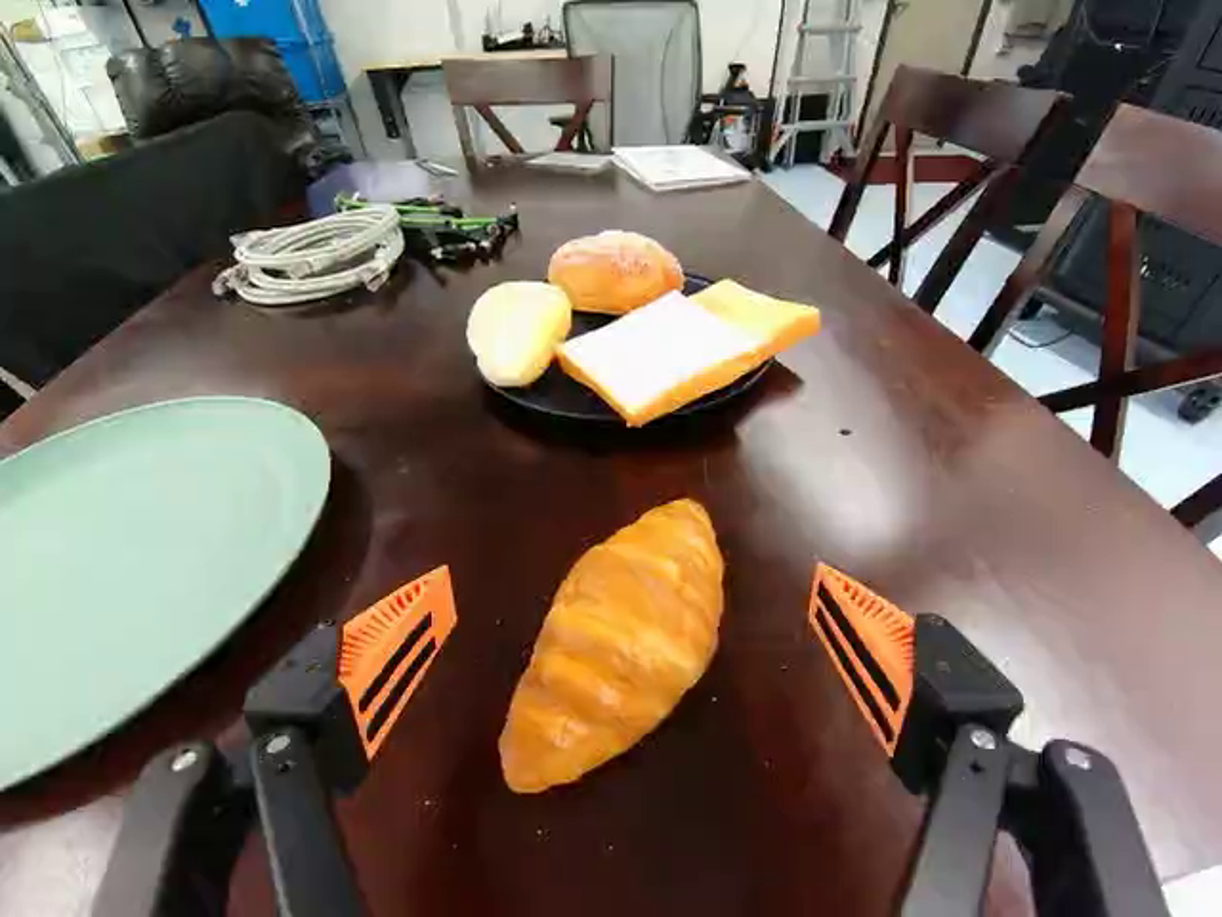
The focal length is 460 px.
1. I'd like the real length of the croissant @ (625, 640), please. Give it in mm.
130
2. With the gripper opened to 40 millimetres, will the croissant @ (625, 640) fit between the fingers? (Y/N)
N
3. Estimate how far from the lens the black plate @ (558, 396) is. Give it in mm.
327
